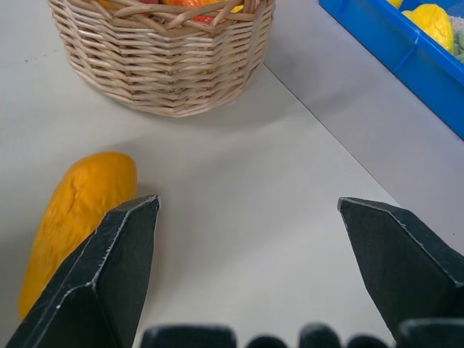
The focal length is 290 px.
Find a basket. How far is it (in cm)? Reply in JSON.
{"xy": [163, 58], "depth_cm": 19.9}
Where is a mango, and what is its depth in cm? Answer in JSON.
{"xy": [76, 210], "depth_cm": 15.6}
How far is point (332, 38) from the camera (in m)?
0.40
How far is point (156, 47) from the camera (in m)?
0.19
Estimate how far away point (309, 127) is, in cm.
30.0
